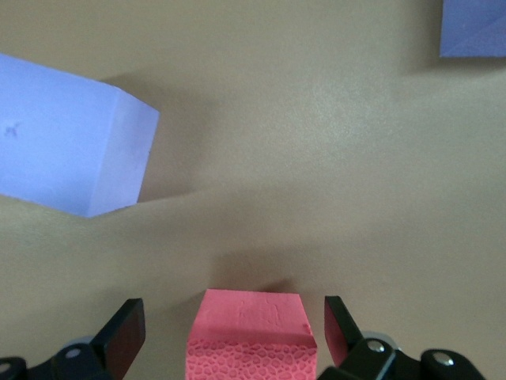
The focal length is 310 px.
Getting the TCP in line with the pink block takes 0.8 cm to the right and 0.4 cm down.
